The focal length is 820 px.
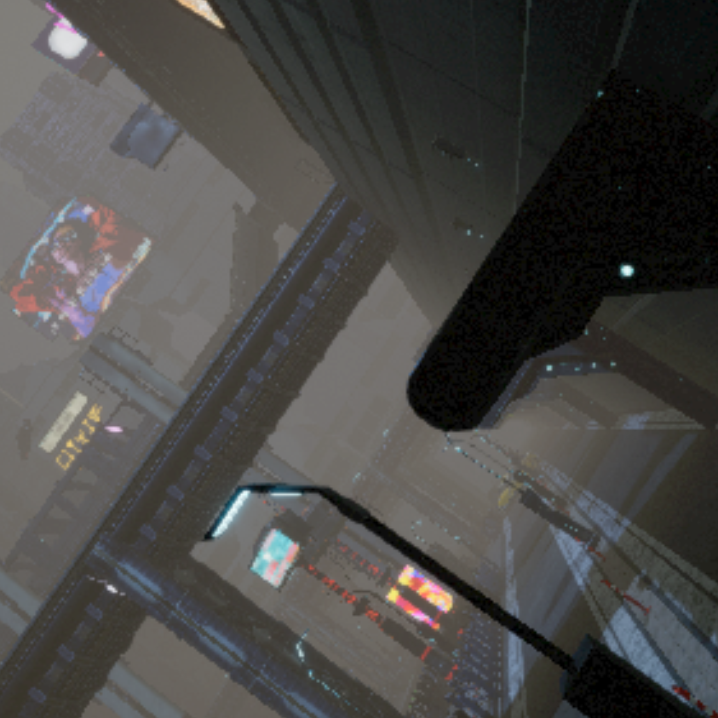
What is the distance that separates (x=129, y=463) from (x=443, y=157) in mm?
40390

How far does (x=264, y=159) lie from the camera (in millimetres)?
45838

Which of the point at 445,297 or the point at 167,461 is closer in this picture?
the point at 167,461

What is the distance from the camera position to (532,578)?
32.0m

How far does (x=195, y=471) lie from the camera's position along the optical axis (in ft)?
82.2

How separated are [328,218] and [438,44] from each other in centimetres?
1608

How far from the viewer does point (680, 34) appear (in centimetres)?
593

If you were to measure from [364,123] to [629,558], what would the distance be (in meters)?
11.7

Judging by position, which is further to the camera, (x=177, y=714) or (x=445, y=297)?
(x=177, y=714)

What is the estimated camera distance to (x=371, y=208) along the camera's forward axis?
79.2 feet

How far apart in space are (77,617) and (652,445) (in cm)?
1747

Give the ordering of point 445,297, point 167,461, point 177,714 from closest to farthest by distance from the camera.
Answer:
1. point 167,461
2. point 445,297
3. point 177,714

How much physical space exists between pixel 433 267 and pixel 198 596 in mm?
12957

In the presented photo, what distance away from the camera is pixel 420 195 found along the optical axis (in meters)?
18.1

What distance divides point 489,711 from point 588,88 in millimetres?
19694

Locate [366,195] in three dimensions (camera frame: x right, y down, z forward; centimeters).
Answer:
(32, -469, 2253)

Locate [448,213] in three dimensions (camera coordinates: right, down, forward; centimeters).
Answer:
(221, -355, 1900)

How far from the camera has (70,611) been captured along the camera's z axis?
2516 cm

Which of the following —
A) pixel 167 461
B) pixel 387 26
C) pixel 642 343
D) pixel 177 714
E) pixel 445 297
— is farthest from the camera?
pixel 177 714

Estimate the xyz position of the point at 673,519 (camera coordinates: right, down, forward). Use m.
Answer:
(6.72, 3.30, 17.18)

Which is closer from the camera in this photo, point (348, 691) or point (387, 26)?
point (387, 26)

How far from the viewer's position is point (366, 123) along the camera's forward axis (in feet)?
49.7

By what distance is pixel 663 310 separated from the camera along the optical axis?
1407 cm
